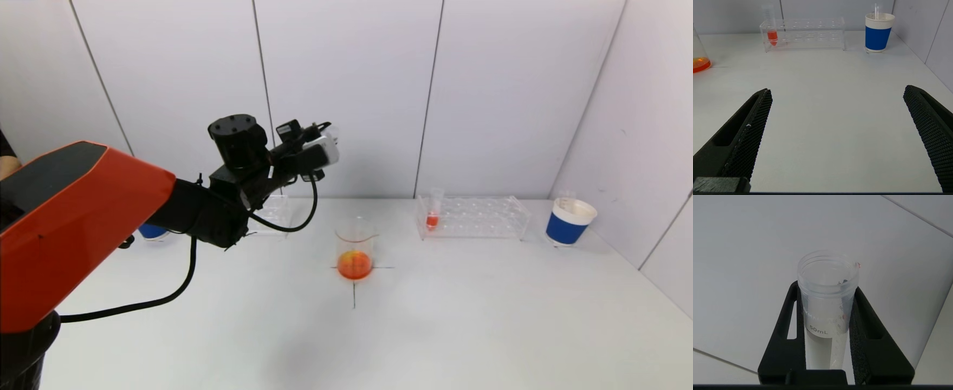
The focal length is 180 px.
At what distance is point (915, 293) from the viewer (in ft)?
1.198

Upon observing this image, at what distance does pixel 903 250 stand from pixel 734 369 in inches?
15.13

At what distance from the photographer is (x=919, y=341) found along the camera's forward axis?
372 mm

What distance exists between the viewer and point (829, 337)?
115 mm

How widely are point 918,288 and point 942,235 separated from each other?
0.118 m

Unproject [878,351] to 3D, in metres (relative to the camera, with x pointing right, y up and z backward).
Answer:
(0.022, -0.024, -0.072)

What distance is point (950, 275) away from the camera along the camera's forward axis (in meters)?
0.377

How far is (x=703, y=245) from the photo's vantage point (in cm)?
27.8

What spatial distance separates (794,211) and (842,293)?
0.261 m

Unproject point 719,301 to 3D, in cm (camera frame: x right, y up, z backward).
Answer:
(-17.7, -1.7, -28.4)

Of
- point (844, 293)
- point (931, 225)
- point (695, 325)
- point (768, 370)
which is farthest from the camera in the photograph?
point (931, 225)

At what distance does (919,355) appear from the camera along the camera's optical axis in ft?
1.210

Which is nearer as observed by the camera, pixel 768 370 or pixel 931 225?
pixel 768 370

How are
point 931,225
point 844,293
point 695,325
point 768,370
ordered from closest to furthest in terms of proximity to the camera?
1. point 768,370
2. point 844,293
3. point 695,325
4. point 931,225

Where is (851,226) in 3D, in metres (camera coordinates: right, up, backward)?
(0.052, 0.123, -0.330)

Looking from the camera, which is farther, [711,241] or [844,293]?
[711,241]

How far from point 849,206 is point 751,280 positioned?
22.6cm

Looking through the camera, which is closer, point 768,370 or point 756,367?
point 768,370

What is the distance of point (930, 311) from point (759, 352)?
346mm

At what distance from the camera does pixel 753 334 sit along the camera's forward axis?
0.297 meters

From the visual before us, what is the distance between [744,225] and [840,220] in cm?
17.4

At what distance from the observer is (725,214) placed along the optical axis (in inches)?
11.23

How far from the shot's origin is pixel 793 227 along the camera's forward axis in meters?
0.309
